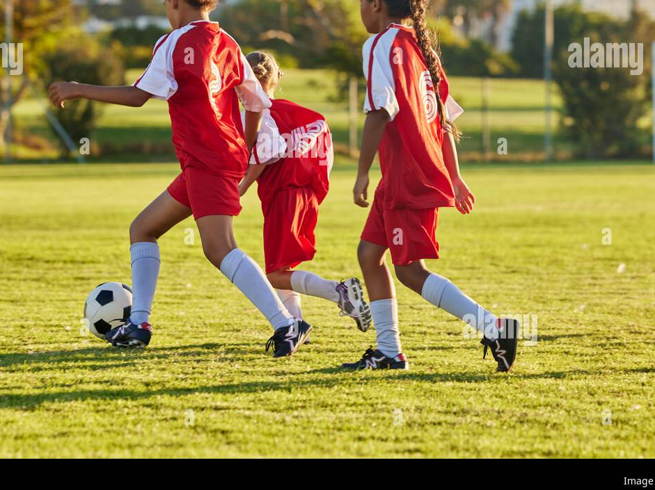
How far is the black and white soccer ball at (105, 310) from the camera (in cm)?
550.4
